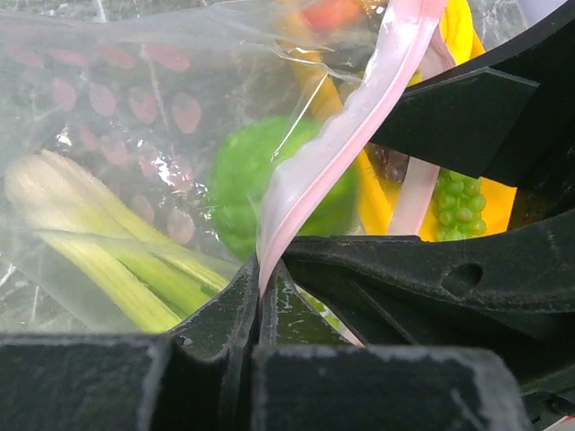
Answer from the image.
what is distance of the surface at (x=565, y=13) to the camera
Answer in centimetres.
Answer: 13 centimetres
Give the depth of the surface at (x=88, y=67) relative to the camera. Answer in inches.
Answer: 16 inches
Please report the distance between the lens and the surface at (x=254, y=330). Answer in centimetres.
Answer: 9 centimetres
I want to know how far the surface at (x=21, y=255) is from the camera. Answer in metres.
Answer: 0.34 metres
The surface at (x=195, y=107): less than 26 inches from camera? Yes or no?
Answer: yes
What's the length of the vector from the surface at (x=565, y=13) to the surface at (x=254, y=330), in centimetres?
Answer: 14 centimetres
